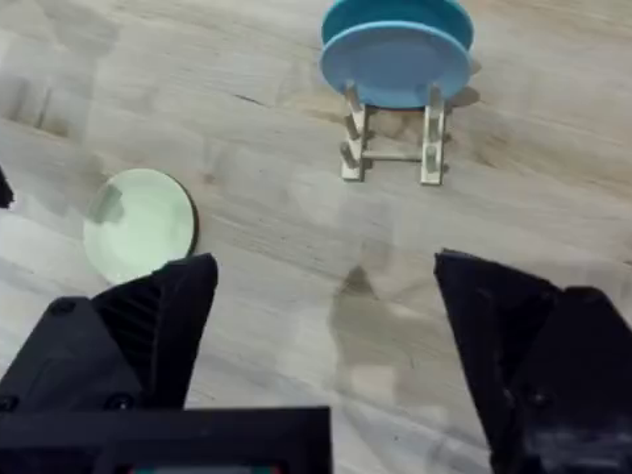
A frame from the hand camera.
Query: Need depth of the spot at (x=391, y=63) from the camera.
1. 0.357 m
2. 0.606 m
Result: 1.
Query: I'd like the distance from the camera to the spot at (x=236, y=317).
1. 0.811 m
2. 1.487 m
3. 0.442 m
4. 0.241 m
Result: 3.
Query: Quick one: depth of the spot at (x=411, y=415)?
1. 0.404 m
2. 0.221 m
Result: 1.
Query: Between the spot at (x=610, y=287) and the spot at (x=277, y=36), which is further from where the shot was taken?
1. the spot at (x=277, y=36)
2. the spot at (x=610, y=287)
Result: 1.
Query: Need depth of the spot at (x=465, y=399) from the camera.
1. 0.396 m
2. 0.559 m
3. 0.281 m
Result: 1.
